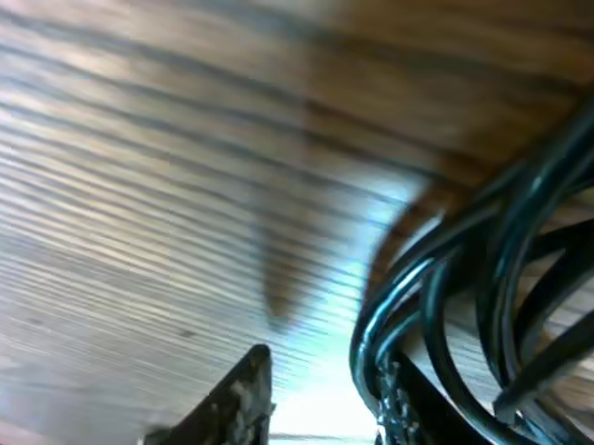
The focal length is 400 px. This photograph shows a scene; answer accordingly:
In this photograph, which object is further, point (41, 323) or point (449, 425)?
point (41, 323)

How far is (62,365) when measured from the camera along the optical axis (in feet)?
0.543

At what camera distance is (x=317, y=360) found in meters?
0.105

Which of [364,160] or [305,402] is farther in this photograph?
[305,402]

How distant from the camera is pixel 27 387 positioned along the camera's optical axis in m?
0.202

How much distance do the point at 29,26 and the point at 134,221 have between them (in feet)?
0.129

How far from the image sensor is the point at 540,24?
4.2 centimetres

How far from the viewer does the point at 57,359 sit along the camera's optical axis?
0.163 metres

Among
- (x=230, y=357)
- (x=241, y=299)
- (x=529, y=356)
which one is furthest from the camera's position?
(x=230, y=357)

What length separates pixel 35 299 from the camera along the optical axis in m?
0.132

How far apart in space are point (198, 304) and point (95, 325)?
48 millimetres

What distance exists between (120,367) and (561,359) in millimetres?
141

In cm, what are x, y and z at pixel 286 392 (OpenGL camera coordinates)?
(-0.3, -5.2, -12.3)

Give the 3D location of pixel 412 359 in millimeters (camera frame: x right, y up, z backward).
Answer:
(26, -31, -90)

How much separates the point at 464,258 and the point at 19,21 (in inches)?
3.12

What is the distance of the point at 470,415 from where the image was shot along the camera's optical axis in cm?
8.8

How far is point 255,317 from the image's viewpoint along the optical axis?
100mm
